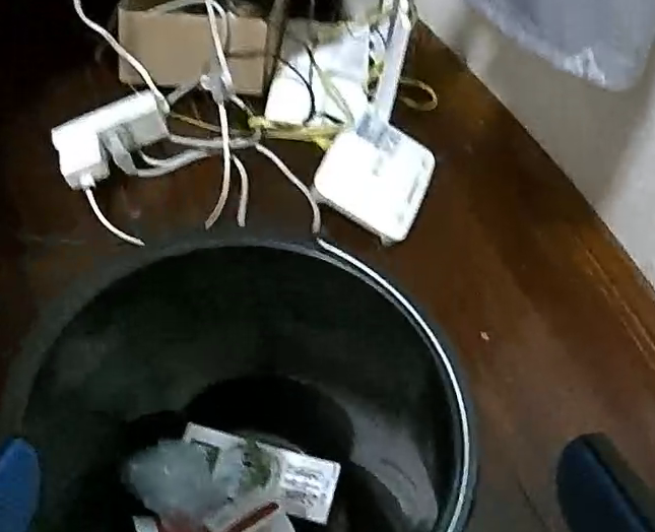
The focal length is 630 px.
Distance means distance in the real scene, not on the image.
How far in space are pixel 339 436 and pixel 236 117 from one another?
429mm

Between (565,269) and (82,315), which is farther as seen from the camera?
(565,269)

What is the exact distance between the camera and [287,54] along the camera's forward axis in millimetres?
805

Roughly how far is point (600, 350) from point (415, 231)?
24.4 cm

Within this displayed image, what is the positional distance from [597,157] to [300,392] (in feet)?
1.308

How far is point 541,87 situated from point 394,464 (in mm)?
459

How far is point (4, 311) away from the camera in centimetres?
56.6

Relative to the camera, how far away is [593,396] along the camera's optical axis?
1.933 ft

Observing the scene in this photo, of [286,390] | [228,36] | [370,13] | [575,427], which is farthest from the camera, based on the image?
[370,13]

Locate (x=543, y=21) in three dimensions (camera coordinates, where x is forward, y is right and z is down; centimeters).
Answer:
(37.3, 14.4, -16.0)

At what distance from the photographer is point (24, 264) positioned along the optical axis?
0.602 m

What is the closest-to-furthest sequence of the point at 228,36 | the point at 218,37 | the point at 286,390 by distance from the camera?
1. the point at 286,390
2. the point at 218,37
3. the point at 228,36

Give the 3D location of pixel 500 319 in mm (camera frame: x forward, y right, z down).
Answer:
(635, 181, 56)

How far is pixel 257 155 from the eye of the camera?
726 millimetres

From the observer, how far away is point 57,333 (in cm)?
30.9

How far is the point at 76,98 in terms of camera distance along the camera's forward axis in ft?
2.486

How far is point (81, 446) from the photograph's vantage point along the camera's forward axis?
0.359m

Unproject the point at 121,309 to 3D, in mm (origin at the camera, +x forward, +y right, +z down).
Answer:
(351, -120, 26)

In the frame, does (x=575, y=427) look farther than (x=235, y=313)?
Yes

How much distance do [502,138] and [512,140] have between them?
15 millimetres

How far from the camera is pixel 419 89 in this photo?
0.831 metres

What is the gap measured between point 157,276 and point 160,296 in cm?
2.0
